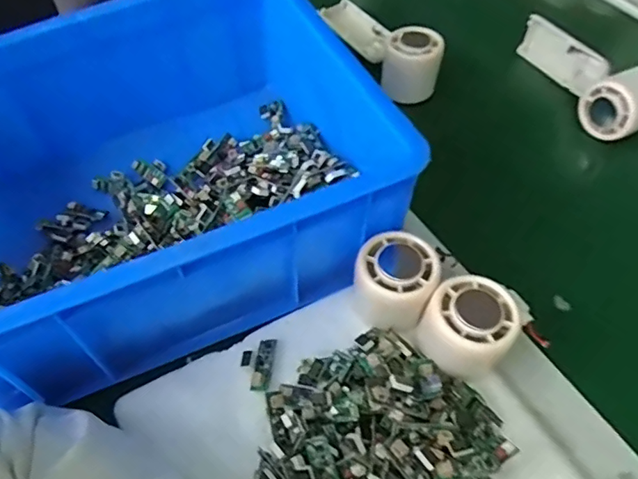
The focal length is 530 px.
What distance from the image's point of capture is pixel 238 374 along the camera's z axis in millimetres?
365

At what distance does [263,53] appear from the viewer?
52.4cm

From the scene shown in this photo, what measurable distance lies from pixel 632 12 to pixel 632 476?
1.762ft

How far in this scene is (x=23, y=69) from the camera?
40.5 centimetres

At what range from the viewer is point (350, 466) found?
30.4cm

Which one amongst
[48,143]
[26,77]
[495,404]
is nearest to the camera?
[495,404]

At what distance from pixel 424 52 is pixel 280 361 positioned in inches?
13.10

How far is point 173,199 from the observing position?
424 millimetres

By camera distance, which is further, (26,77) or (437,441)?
(26,77)

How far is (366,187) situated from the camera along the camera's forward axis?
0.33 meters

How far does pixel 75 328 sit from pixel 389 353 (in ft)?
0.67

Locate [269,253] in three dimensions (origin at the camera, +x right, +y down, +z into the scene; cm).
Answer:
(-3.2, 0.9, 33.2)

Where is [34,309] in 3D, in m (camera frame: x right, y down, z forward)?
(-0.153, 0.038, 0.269)

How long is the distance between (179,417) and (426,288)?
18.9 centimetres

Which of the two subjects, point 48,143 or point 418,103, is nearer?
point 48,143

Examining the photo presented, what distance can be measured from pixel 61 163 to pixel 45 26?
0.15 m

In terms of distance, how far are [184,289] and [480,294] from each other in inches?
7.45

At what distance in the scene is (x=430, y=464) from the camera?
0.31m

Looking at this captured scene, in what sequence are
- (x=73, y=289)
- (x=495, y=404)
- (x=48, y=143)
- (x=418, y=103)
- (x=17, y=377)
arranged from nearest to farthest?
(x=73, y=289)
(x=17, y=377)
(x=495, y=404)
(x=48, y=143)
(x=418, y=103)

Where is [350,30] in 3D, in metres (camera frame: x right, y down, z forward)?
(0.032, -0.228, 0.601)

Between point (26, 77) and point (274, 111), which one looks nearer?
point (26, 77)

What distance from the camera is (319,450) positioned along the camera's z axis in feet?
1.00

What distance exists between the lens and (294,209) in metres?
0.31
